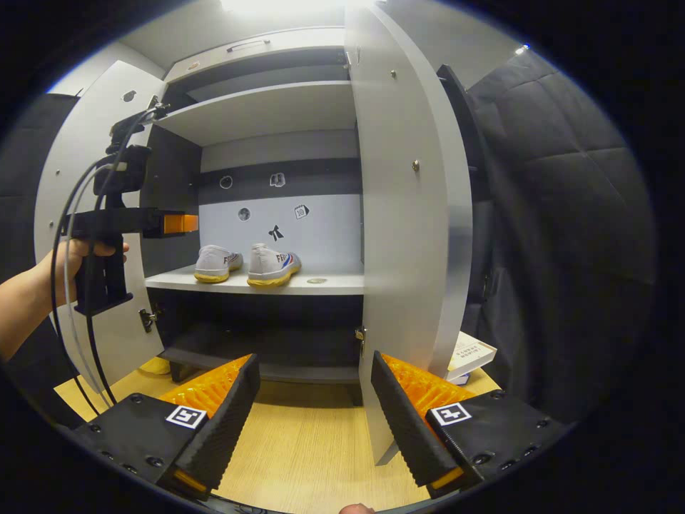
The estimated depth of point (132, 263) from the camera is thirty-one centimetres.
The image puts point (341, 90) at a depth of thirty-six centimetres.
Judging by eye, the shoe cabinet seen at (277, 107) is forty-one centimetres from the camera.
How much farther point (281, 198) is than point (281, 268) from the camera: twenty-six centimetres.
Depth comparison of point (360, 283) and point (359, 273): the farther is point (359, 273).
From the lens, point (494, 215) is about eighty-five centimetres away.
